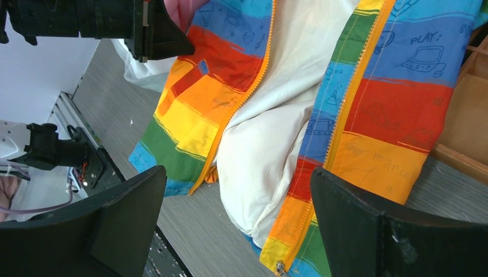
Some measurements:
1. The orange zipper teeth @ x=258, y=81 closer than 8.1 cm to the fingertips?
No
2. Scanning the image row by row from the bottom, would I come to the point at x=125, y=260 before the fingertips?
Yes
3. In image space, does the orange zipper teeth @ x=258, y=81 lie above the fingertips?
Yes
